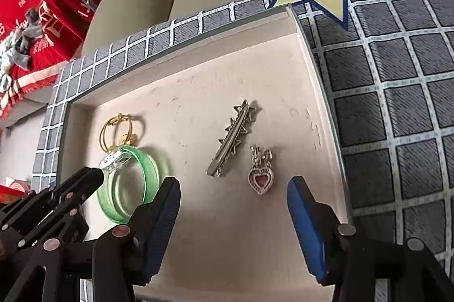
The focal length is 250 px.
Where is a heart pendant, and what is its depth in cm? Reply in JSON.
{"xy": [260, 177], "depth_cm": 17.2}
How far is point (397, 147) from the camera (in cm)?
14.1
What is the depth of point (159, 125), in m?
0.23
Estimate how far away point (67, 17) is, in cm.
61.4
